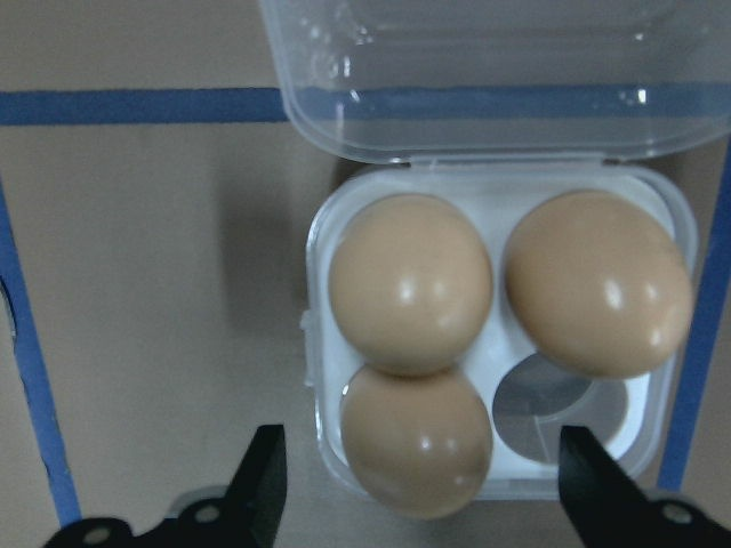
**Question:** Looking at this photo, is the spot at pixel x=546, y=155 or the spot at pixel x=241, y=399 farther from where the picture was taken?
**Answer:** spot at pixel x=241, y=399

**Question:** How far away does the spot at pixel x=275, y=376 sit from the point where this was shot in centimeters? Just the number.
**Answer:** 18.8

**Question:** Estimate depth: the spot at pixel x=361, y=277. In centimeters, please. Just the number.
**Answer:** 12.3

